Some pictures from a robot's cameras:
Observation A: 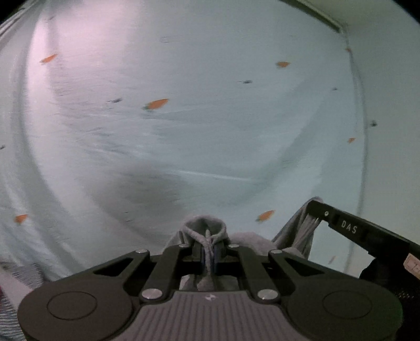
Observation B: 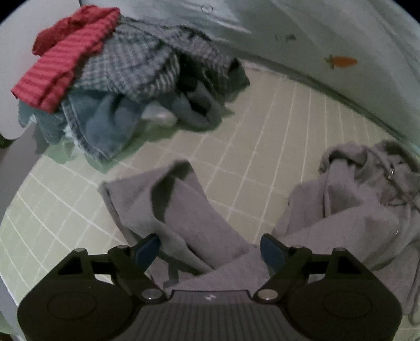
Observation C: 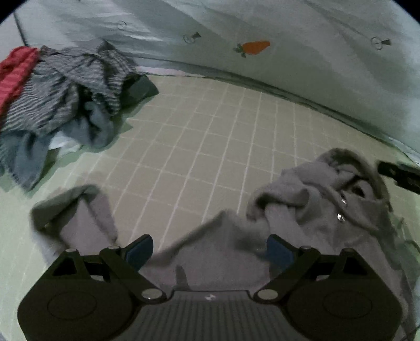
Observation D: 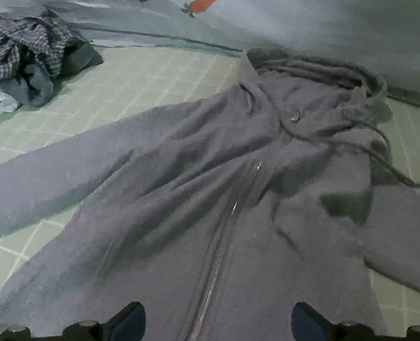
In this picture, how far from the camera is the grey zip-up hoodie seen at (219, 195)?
The depth is 32.3 centimeters.
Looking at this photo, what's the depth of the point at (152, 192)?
It's roughly 32.2 centimeters from the lens.
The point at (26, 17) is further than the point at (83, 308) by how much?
The point at (26, 17) is farther by 25.6 centimeters.
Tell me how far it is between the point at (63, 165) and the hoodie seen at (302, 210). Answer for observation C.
About 36.7 centimeters apart.
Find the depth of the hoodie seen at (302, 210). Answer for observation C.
Close to 20.3 centimeters.
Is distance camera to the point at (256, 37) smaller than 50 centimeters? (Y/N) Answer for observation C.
Y
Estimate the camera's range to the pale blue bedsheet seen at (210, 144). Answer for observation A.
55.9 centimeters, roughly.
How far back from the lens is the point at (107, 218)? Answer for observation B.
21.5 centimeters, roughly.
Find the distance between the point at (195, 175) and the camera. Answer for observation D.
Looks like 34.1 centimeters.
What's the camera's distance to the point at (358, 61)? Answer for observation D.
53.9 centimeters from the camera.
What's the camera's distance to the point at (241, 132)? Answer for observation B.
Roughly 28.8 centimeters.
